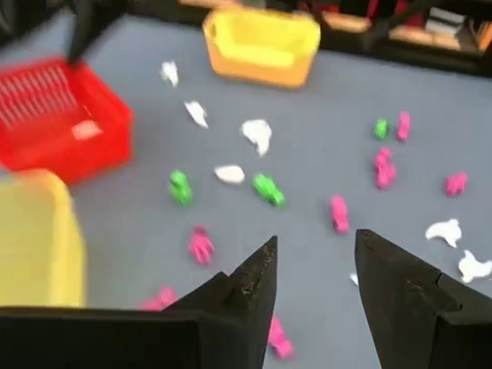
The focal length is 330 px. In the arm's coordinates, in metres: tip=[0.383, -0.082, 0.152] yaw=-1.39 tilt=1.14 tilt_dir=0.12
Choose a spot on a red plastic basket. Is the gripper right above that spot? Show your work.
Red plastic basket: at (51, 119)
Going straight down, the gripper lands: below the picture
Offset right in the picture ≈ -0.249 m
Offset up in the picture ≈ 0.254 m
Picture right, in the arm's axes = (cos(yaw), sin(yaw)) = (cos(-1.39), sin(-1.39)) = (0.180, -0.984)
Picture up, in the arm's axes = (-sin(yaw), cos(yaw)) = (0.984, 0.180)
Move = offset right * picture right + offset up * picture up = -0.249 * (0.180, -0.984) + 0.254 * (0.984, 0.180) = (0.205, 0.291) m
Goal = tip + move = (0.383, -0.082) + (0.205, 0.291) = (0.588, 0.209) m
Distance to move = sqrt(0.205^2 + 0.291^2) = 0.356 m
Lined up (within 0.02 m)? 0.356 >= 0.02, so no
